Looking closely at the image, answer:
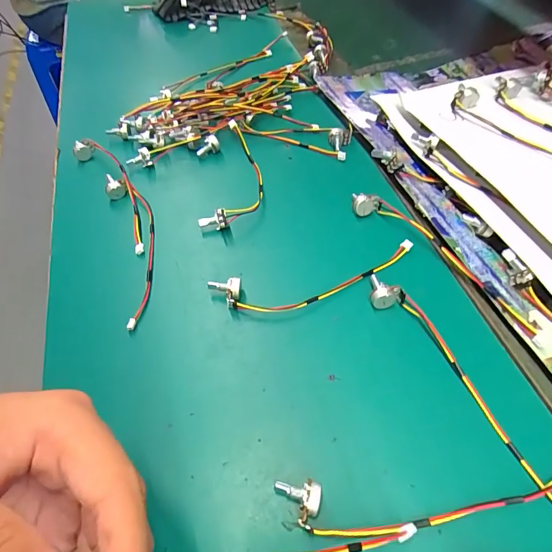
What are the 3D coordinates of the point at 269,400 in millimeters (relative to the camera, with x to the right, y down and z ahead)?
(-5, 78, 254)

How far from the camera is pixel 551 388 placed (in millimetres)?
250

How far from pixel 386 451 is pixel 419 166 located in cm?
24.7

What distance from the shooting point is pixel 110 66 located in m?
0.70

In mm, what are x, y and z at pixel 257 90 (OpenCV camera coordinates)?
(-21, -203, 419)

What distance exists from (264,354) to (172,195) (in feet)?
0.60

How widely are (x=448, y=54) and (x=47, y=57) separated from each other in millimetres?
1359

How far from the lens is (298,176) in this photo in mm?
374

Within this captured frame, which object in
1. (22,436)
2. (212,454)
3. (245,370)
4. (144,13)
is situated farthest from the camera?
(144,13)

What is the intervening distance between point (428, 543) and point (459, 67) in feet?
1.67

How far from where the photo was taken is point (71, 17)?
684 mm

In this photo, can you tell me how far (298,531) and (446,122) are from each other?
1.126 ft

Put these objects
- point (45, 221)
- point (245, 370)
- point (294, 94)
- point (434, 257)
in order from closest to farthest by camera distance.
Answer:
point (245, 370), point (434, 257), point (294, 94), point (45, 221)

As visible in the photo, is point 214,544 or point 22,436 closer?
point 22,436

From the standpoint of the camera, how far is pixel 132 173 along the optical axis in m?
0.39

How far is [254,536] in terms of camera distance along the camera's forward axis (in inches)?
8.44

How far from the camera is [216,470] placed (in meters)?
0.23

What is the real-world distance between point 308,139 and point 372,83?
13.7 cm

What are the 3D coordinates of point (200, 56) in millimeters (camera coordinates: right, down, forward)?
(-118, -339, 587)

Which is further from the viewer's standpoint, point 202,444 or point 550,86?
point 550,86

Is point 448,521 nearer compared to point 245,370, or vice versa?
point 448,521

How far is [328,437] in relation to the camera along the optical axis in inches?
9.54

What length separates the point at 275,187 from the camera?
36.6 cm
